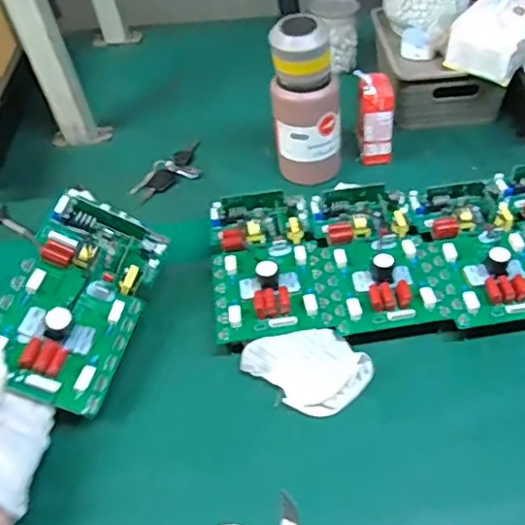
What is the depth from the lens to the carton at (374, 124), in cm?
80.6
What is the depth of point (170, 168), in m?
0.819
